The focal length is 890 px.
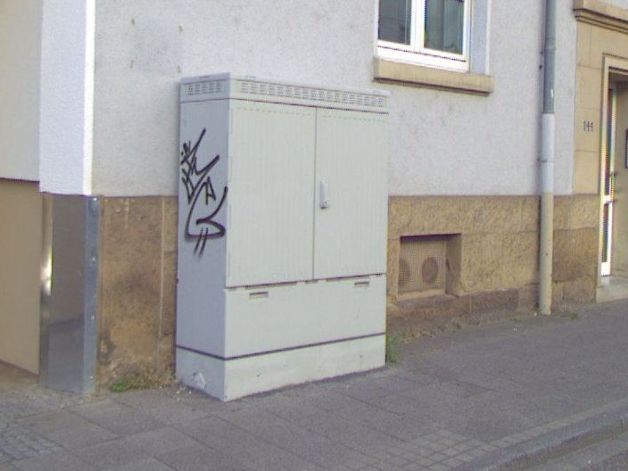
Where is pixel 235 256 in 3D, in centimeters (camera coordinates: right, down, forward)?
(-46, 11, 513)

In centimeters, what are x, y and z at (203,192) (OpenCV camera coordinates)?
(-66, -25, 528)

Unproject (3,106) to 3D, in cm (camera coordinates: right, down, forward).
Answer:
(-207, -83, 583)

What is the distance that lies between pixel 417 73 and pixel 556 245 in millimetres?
2472

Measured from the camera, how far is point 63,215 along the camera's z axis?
17.0 feet

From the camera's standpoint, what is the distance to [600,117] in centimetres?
907

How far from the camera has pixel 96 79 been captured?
16.7 ft

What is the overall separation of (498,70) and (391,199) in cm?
182

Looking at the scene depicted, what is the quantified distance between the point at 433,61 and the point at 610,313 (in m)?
2.97

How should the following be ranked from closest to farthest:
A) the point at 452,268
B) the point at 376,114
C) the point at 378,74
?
the point at 376,114, the point at 378,74, the point at 452,268

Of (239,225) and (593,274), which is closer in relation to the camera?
(239,225)

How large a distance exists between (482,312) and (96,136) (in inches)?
158

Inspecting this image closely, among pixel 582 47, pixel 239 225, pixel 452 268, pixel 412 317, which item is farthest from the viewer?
pixel 582 47

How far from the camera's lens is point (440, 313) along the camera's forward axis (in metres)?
7.36

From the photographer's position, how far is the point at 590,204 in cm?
897

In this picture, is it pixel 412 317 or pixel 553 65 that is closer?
pixel 412 317

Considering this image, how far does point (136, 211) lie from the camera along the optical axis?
5284mm

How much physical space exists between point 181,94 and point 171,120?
174 millimetres

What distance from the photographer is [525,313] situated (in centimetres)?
816

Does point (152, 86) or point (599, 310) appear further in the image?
point (599, 310)

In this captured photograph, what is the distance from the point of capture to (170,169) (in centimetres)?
549

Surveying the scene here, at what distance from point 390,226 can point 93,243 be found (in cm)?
262

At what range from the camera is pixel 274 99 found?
523cm
